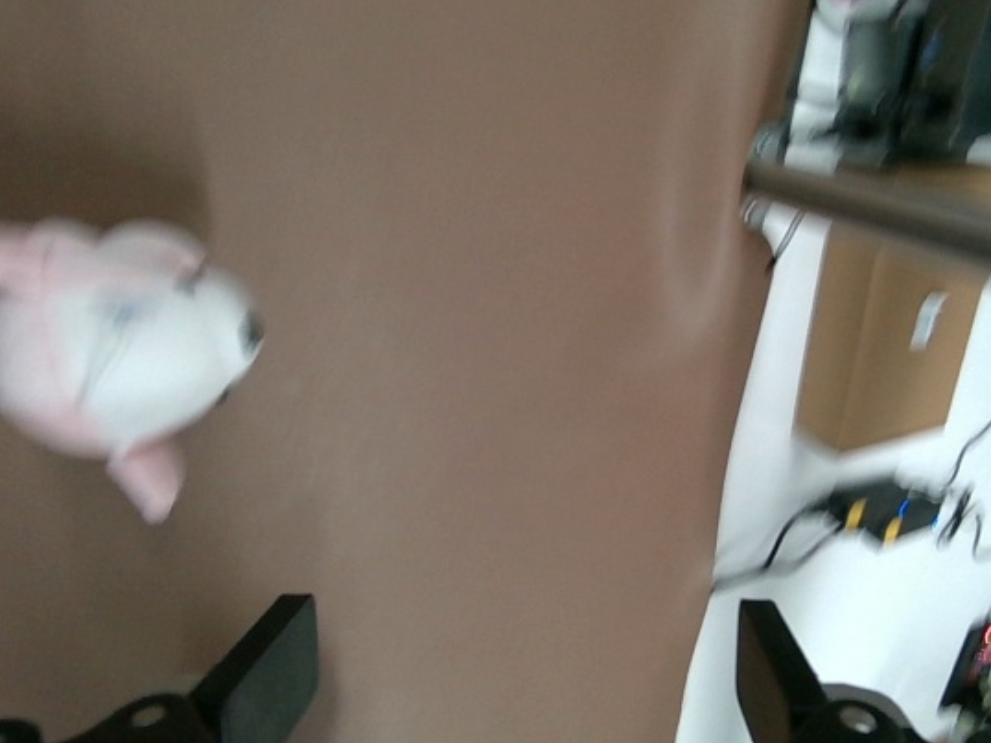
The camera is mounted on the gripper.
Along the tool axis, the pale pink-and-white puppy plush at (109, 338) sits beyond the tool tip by 5.8 in.
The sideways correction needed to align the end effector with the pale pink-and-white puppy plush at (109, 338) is 7.5 in left.
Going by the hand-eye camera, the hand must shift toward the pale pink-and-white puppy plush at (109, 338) up.
